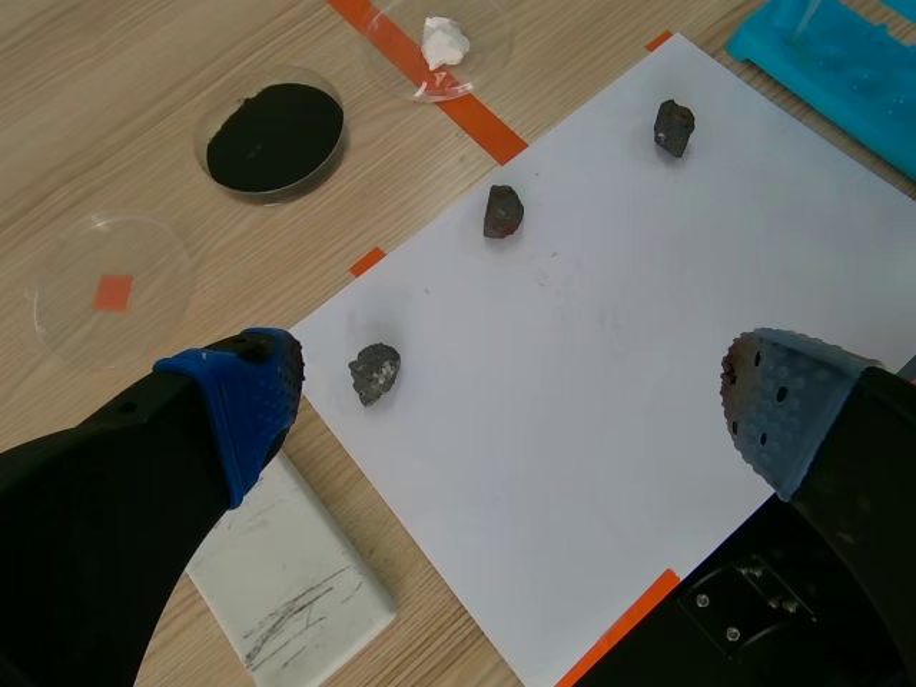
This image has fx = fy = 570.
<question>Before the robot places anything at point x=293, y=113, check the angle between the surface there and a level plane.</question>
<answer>around 1°</answer>
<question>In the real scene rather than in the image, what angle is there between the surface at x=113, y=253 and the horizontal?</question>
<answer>around 0°</answer>
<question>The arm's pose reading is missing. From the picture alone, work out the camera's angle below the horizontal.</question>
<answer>around 70°</answer>
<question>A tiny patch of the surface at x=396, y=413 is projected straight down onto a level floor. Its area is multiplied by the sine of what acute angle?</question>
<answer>around 90°</answer>
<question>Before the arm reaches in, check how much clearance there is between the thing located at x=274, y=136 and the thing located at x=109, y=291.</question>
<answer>around 38 mm</answer>
